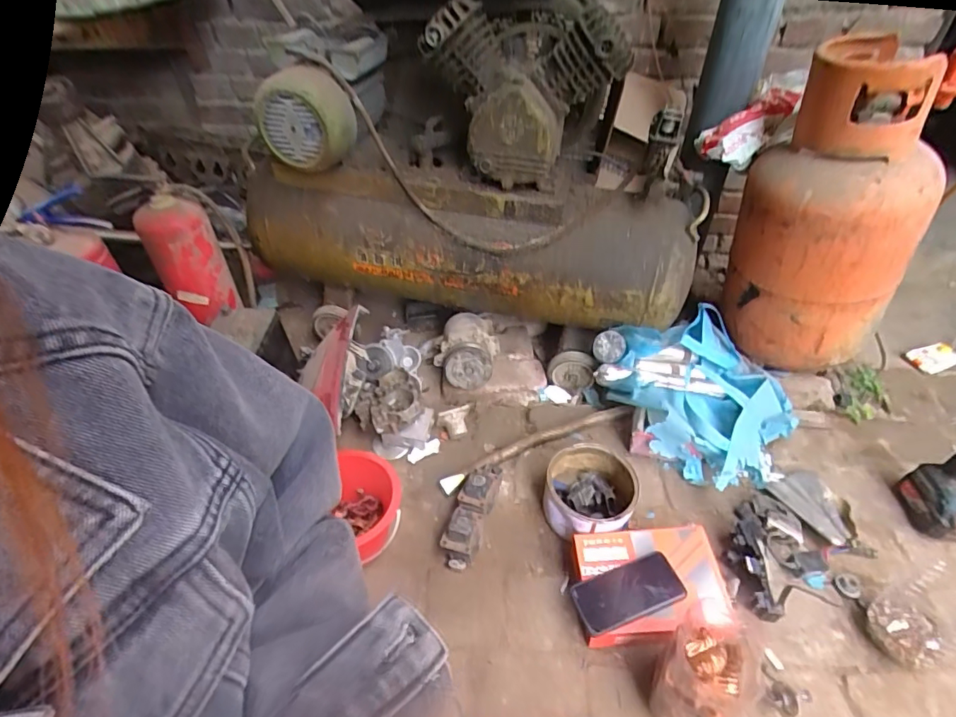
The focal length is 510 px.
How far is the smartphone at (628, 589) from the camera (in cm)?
75.4
